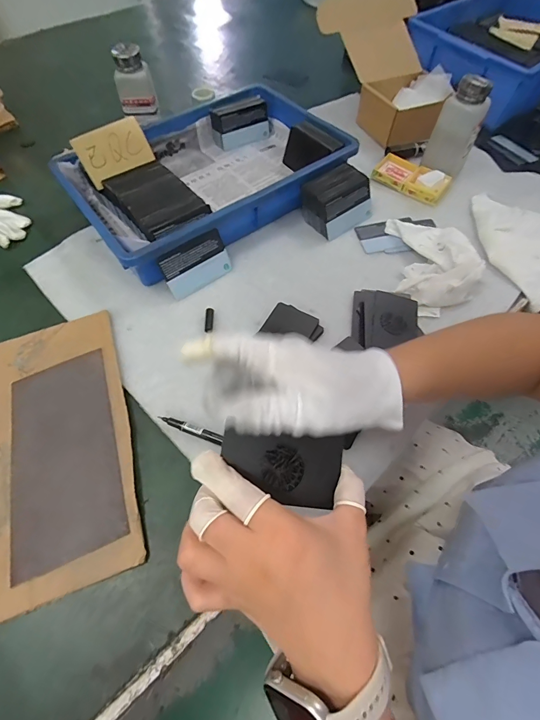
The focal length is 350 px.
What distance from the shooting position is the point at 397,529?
0.43 m

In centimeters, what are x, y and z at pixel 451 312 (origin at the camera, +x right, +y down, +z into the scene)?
(22.1, -5.8, 43.0)

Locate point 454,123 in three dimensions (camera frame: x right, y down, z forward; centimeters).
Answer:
(26.0, -33.4, 50.0)

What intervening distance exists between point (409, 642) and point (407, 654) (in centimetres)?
1.1

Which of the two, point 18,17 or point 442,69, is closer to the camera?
point 442,69

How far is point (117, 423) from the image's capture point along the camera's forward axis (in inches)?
13.97

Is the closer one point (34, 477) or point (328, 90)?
point (34, 477)

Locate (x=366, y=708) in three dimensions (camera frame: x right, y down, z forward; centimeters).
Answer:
(5.0, 18.2, 18.3)

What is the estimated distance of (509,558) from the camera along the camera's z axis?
0.698ft

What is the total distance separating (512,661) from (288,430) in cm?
17.6

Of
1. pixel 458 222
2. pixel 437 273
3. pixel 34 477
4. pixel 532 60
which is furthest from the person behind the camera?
pixel 532 60

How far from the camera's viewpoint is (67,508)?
31.2cm

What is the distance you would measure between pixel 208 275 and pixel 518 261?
41.2 centimetres

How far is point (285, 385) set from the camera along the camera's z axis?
22.4 cm

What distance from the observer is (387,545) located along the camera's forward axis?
1.405 feet

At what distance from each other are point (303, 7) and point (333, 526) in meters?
1.21

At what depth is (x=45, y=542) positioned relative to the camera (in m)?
0.30

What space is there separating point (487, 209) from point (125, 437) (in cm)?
56.9

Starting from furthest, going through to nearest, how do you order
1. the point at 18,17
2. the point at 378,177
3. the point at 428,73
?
1. the point at 18,17
2. the point at 428,73
3. the point at 378,177

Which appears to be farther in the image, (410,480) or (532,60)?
(532,60)

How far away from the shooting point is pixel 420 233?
18.99 inches

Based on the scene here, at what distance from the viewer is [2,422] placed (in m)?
0.36

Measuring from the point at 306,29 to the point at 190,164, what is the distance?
1.958 ft
